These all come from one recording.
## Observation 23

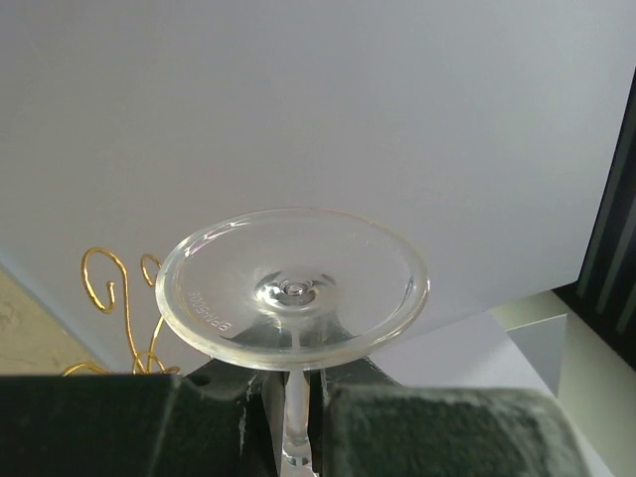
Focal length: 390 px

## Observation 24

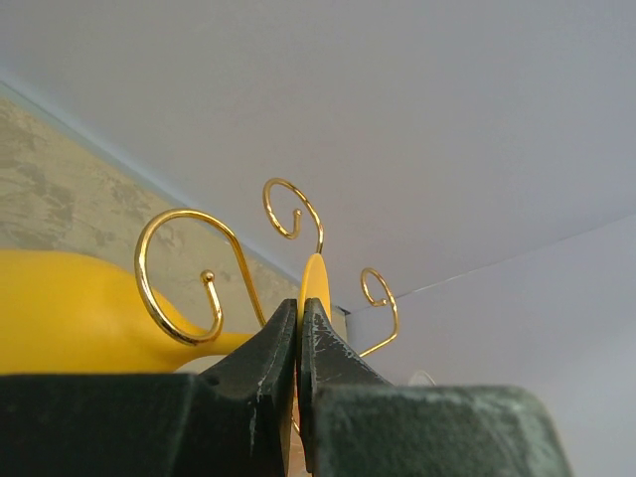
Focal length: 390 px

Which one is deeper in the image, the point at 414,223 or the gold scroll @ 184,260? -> point at 414,223
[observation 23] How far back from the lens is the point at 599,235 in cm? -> 203.3
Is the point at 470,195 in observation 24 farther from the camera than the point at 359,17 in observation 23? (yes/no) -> yes
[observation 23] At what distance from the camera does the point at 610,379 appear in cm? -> 198.2
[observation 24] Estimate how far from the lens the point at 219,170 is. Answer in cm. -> 61.2
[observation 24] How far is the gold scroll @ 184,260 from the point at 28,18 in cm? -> 34.5
